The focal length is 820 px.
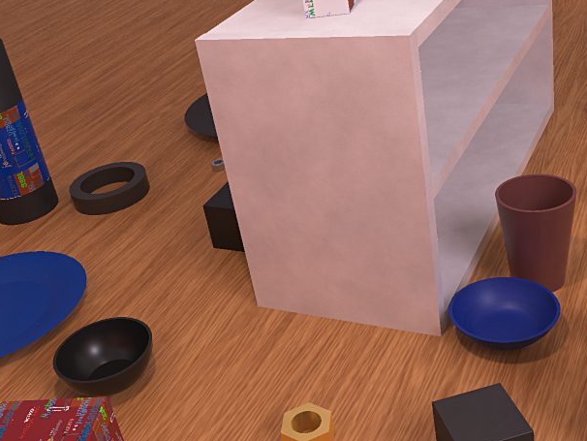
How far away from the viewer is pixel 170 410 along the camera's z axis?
72.4cm

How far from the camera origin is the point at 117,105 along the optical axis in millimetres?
1431

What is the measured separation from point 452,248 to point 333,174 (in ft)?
0.643

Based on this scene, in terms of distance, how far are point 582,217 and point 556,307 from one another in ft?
0.641

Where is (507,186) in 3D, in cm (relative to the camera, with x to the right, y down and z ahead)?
(19.9, -3.2, 77.6)

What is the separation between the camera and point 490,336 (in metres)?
0.732

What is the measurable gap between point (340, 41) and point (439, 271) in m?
0.224

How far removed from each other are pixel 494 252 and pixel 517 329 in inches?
5.15

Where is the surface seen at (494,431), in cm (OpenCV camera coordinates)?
(13.8, 14.5, 57.2)

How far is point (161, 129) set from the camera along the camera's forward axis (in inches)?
51.10

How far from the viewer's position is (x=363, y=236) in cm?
72.9

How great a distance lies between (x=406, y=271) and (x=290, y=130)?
161 mm

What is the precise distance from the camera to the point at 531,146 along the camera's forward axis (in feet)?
3.312

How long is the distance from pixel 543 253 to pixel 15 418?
1.606ft

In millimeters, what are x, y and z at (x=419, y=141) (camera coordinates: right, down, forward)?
(100, -62, 653)

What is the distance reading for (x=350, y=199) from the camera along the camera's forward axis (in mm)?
714

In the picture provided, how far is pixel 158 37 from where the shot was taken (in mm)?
1754

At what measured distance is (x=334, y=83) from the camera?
0.660 metres
